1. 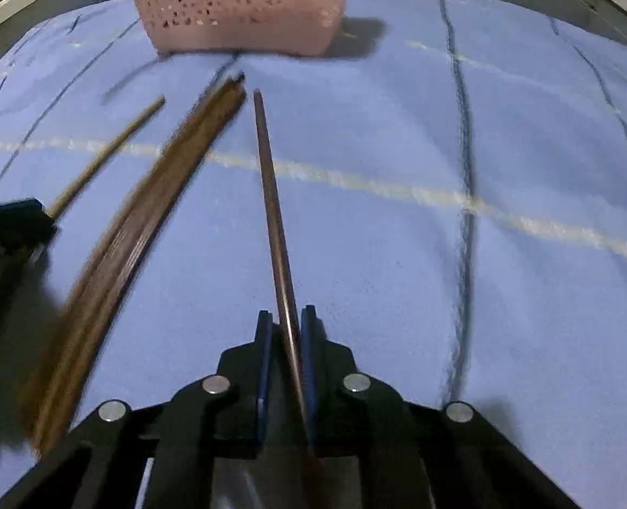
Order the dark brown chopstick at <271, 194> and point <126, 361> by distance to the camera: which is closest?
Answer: point <126, 361>
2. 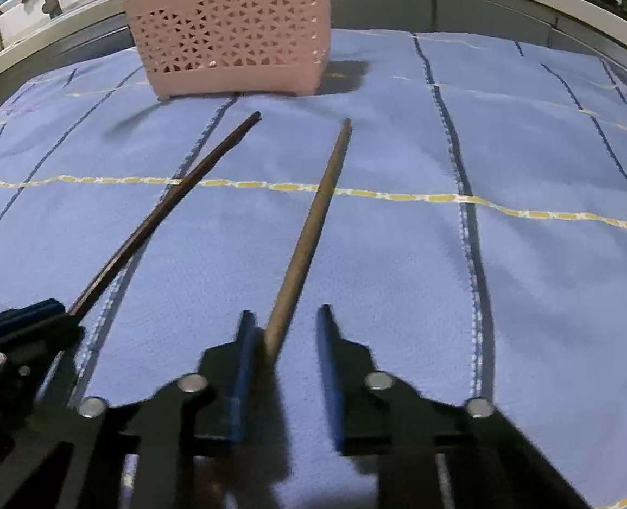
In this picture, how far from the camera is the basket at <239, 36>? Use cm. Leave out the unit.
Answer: 19.8
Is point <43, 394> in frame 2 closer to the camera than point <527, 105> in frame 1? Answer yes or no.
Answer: Yes
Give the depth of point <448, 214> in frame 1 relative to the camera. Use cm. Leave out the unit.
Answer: 14.4
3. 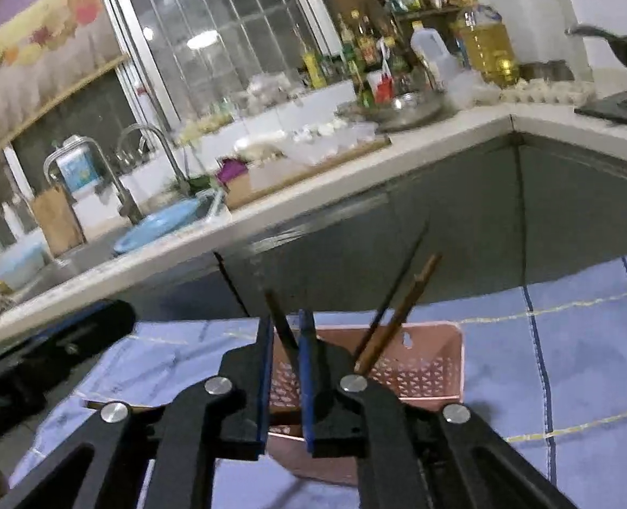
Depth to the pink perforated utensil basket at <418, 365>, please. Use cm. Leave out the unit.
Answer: 25.2
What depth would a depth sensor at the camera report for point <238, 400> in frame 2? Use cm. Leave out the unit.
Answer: 7.5
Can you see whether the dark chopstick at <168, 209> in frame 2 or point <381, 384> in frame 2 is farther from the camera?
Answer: dark chopstick at <168, 209> in frame 2
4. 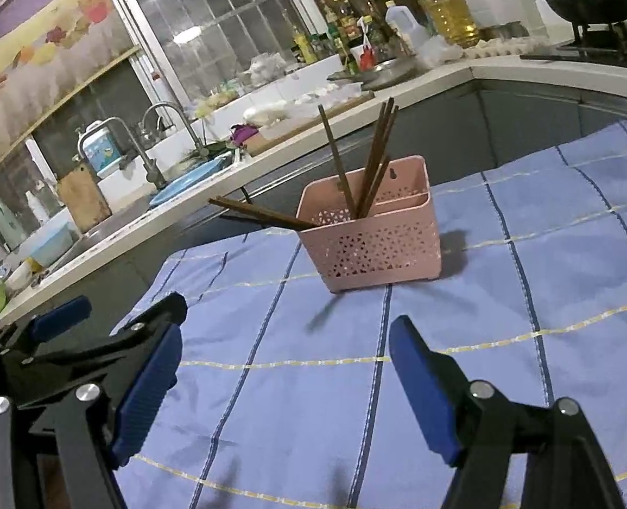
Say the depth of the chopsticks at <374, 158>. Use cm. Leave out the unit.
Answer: 35.2
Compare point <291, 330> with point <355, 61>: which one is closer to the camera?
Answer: point <291, 330>
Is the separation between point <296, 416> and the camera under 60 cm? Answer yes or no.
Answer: Yes
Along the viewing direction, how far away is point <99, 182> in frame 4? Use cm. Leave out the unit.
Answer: 116.0
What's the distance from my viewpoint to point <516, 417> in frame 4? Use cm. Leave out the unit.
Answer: 6.9
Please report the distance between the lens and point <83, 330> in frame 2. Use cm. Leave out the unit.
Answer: 12.7
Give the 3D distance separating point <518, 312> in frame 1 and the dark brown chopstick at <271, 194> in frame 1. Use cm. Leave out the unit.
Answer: 12.4
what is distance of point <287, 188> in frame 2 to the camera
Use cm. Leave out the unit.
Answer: 17.2
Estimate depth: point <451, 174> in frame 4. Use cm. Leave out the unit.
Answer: 91.4
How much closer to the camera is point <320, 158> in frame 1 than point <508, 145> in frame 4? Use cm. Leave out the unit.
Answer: 66.7
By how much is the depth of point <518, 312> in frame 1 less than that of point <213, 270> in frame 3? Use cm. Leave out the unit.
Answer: 54.2
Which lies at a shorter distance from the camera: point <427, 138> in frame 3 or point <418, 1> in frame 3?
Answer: point <427, 138> in frame 3
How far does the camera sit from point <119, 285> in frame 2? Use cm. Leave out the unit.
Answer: 14.2
